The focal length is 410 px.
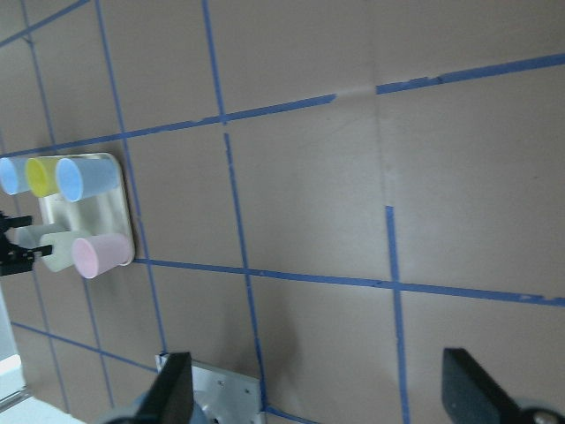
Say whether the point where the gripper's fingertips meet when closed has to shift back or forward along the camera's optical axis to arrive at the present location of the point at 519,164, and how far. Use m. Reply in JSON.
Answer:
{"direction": "forward", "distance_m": 0.254}

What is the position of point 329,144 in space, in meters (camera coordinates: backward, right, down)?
(-0.523, 0.058, -0.086)

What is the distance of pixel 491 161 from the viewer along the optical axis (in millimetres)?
428

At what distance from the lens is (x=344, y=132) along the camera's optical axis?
1.669 ft

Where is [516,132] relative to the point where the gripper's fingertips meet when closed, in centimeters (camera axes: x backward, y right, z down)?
(-25.0, 22.0, -13.7)

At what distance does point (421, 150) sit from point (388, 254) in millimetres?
135

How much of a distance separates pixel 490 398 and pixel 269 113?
494mm

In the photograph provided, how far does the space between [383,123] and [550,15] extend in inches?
7.23

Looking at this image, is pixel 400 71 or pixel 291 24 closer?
pixel 400 71

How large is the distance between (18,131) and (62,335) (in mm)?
515

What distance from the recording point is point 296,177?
1.845 ft

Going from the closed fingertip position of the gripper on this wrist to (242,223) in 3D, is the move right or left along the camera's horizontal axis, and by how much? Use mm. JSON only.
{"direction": "left", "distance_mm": 77}

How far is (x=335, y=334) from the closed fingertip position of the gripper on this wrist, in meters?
0.444

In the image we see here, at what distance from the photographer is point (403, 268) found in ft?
1.663

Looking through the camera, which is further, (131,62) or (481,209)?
(131,62)

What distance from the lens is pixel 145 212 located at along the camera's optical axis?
2.485 ft

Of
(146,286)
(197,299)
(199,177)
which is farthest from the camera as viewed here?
(146,286)

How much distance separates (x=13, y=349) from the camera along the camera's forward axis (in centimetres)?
125.0

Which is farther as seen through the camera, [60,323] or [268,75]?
[60,323]

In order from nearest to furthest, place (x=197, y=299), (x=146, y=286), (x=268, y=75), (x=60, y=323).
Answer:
1. (x=268, y=75)
2. (x=197, y=299)
3. (x=146, y=286)
4. (x=60, y=323)

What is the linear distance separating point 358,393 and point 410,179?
318 millimetres

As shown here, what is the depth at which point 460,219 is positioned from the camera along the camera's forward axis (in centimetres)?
45.8

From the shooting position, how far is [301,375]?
25.06 inches

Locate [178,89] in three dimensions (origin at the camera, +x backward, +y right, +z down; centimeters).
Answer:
(-64.4, -16.5, -19.2)

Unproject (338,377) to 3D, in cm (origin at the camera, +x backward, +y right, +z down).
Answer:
(-59.8, 7.9, 24.1)

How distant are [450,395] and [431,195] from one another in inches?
14.09

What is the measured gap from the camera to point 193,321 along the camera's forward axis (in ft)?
2.454
